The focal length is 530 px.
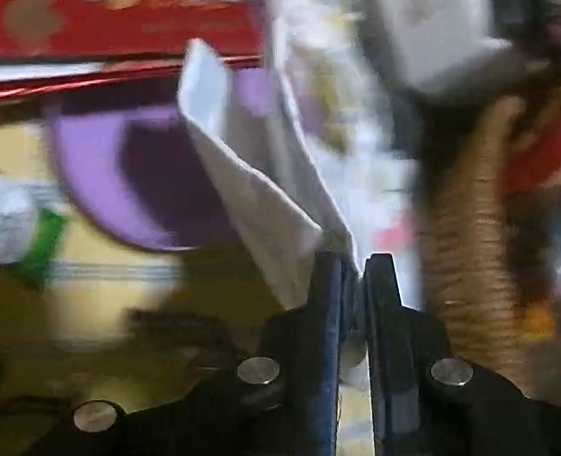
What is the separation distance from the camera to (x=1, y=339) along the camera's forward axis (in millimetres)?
169

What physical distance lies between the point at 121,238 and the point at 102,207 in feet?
0.054

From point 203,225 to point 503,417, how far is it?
6.76 inches

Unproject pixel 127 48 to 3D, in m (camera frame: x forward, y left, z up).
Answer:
(0.170, 0.054, 0.059)

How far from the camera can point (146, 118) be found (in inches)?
8.88

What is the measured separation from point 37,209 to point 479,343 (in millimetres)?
209

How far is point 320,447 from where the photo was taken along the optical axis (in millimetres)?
73

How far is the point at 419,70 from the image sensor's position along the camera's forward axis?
32.9 cm

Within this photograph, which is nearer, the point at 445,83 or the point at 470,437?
the point at 470,437

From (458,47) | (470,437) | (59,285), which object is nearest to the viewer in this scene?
(470,437)

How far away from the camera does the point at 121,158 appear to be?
21.4 centimetres

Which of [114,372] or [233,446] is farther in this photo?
[114,372]

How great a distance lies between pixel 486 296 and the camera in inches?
9.56

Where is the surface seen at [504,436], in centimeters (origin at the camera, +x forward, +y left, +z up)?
(6.7, -3.0, -3.1)

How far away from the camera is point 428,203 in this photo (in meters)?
0.331

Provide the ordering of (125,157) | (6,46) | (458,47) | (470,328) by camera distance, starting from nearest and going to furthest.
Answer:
(6,46)
(125,157)
(470,328)
(458,47)

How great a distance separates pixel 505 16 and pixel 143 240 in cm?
23.9

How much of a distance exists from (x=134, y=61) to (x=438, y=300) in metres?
0.205

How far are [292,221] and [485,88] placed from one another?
0.258 metres

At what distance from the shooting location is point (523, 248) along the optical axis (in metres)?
0.338

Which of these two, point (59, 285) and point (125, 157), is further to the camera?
point (125, 157)

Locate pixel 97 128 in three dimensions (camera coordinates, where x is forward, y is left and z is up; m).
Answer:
(0.208, 0.076, 0.038)

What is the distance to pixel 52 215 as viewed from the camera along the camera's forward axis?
19.3cm
